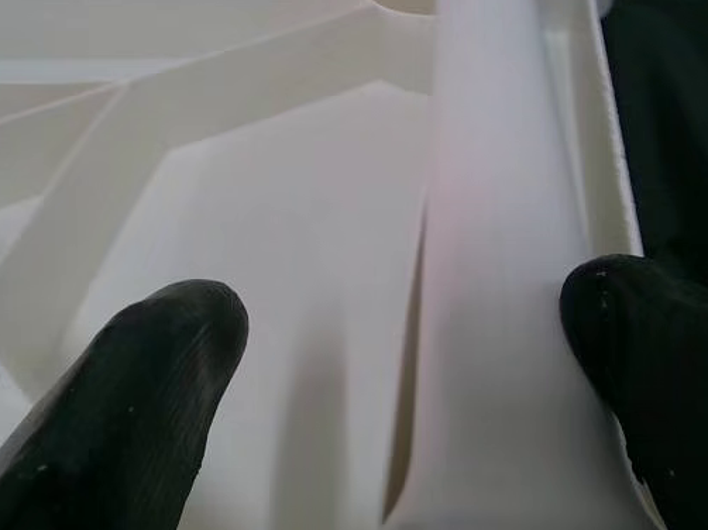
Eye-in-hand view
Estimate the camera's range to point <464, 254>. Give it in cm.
~11.5 cm
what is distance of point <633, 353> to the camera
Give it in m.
~0.079 m
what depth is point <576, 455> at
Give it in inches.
~3.4 in
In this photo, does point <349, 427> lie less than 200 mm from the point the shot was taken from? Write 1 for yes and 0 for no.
1
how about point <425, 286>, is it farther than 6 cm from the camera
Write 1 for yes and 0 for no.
1
